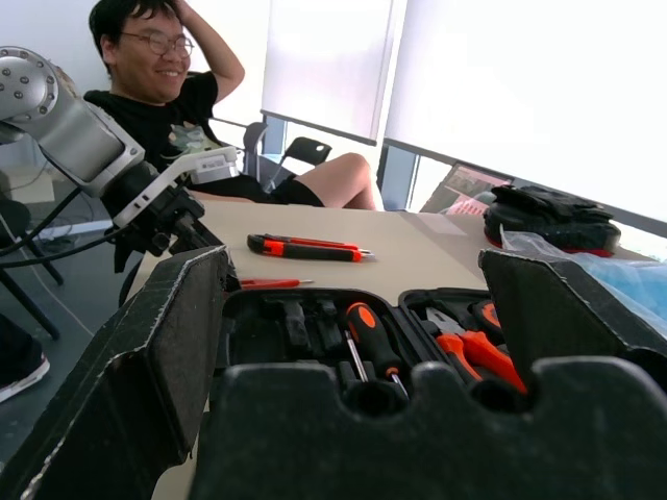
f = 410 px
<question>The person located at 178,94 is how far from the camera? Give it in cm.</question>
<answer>Approximately 97.0 cm.</answer>
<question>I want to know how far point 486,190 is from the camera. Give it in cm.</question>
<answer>Approximately 100.3 cm.</answer>
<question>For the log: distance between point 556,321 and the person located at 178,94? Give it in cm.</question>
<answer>Approximately 105.0 cm.</answer>
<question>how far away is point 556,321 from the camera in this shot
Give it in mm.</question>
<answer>Approximately 73 mm.</answer>
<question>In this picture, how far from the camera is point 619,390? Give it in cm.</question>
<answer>Approximately 4.8 cm.</answer>
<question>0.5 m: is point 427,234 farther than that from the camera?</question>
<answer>Yes.</answer>
